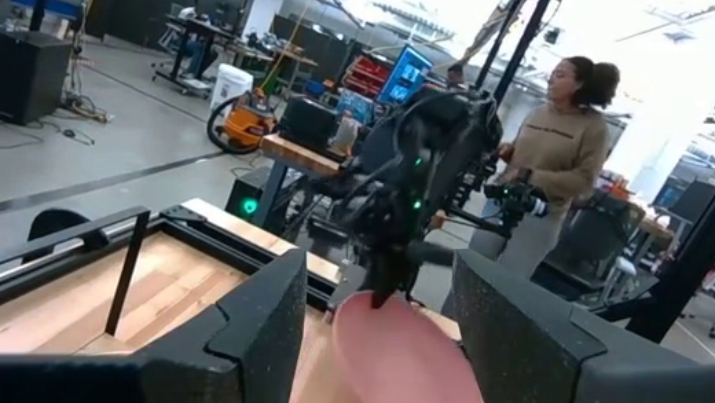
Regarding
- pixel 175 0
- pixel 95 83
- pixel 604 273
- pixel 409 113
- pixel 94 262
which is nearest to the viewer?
pixel 409 113

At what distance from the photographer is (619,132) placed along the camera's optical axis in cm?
423.8

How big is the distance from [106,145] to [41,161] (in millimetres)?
627

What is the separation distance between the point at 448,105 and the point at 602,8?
14.759 feet

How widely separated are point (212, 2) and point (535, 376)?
18.380 ft

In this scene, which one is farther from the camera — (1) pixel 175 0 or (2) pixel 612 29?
(1) pixel 175 0

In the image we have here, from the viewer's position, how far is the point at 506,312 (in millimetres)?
79

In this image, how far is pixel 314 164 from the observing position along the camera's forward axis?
171.0 centimetres

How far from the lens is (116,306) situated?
1.365 ft

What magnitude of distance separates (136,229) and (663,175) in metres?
4.83

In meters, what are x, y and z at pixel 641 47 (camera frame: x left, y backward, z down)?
(-2.596, -4.075, -1.410)

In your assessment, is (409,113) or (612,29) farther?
(612,29)

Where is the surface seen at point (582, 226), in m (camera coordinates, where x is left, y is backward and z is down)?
(-1.453, -2.911, 0.159)

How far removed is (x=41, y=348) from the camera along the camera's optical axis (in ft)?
1.38

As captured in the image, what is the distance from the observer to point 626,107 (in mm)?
4195

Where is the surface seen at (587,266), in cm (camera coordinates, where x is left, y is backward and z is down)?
(-143.2, -280.5, 40.2)

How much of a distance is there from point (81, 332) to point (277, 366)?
0.48m

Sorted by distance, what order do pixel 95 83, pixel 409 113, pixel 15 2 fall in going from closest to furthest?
1. pixel 409 113
2. pixel 15 2
3. pixel 95 83

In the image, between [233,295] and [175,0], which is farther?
[175,0]

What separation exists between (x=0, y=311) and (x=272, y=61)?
4.76 m

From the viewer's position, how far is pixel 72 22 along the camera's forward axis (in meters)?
4.07

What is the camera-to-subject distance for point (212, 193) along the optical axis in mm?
3194

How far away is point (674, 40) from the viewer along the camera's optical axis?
3991 mm
